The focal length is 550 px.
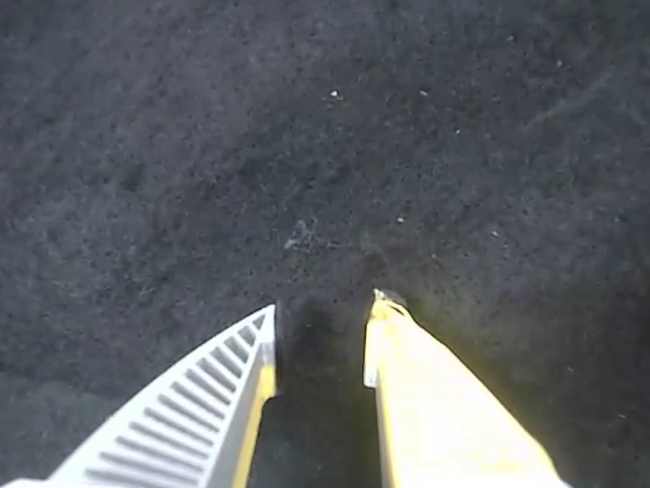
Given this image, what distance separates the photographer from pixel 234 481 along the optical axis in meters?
0.09

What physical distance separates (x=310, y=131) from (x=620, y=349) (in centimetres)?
8.4

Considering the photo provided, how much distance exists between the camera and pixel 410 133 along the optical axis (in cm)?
12.6

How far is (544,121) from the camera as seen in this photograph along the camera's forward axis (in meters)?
0.13

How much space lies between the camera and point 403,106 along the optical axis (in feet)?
0.41

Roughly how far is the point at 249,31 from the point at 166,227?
0.05m

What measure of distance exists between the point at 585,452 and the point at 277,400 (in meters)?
0.07

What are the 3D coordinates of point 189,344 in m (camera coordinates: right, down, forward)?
(-0.031, 0.023, 0.128)

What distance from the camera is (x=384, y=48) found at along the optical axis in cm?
12.5

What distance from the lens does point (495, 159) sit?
126mm

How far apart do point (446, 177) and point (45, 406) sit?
0.11 metres

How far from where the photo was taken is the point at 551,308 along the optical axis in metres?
0.13

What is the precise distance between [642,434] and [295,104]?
106mm

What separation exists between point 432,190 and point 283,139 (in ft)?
0.12

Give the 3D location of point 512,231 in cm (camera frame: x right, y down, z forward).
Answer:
(4.2, -0.3, 12.6)

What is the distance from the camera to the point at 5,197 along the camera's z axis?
12.8cm

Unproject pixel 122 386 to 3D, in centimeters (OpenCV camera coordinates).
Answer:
(-4.7, 3.3, 12.8)

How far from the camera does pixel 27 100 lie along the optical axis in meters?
0.13
